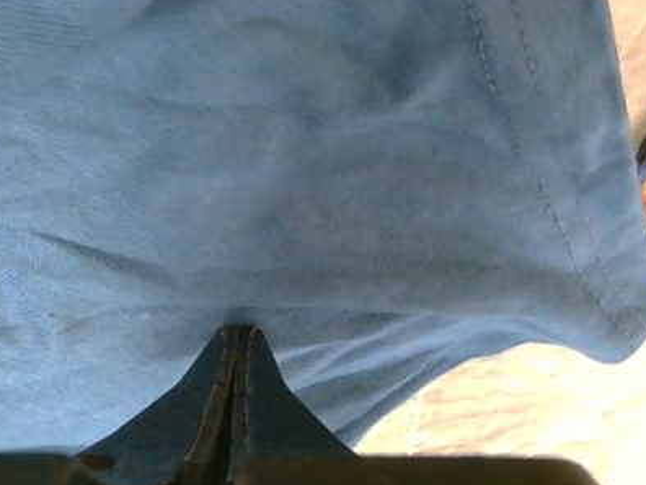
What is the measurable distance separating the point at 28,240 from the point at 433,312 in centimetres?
8.9

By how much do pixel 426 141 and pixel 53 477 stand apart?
0.103 metres

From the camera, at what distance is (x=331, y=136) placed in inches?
4.73

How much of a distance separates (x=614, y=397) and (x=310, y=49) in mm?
157

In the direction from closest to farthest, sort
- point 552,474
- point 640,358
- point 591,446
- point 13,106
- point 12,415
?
1. point 552,474
2. point 13,106
3. point 12,415
4. point 640,358
5. point 591,446

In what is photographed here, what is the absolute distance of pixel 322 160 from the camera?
123 millimetres

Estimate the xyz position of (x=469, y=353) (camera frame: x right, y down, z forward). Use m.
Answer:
(0.038, 0.029, 0.171)

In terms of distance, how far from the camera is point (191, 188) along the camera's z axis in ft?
0.394

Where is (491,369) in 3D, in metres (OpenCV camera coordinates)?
(0.046, 0.035, 0.181)

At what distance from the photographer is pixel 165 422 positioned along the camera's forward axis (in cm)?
8.8

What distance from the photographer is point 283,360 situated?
0.151 metres

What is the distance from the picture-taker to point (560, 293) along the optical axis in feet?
0.513

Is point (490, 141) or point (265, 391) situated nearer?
point (265, 391)

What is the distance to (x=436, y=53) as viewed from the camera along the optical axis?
0.112m

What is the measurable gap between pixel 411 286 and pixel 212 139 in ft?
0.184

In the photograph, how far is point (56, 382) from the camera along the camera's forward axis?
143mm

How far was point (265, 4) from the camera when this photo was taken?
0.334 ft

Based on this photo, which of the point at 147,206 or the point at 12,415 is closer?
the point at 147,206

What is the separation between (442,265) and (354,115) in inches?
1.66

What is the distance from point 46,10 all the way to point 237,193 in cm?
4.6

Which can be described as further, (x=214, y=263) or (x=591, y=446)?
(x=591, y=446)

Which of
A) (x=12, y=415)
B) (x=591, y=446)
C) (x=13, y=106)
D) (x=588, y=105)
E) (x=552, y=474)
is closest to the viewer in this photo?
(x=552, y=474)

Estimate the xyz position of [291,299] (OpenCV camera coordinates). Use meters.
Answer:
(-0.007, 0.013, 0.141)
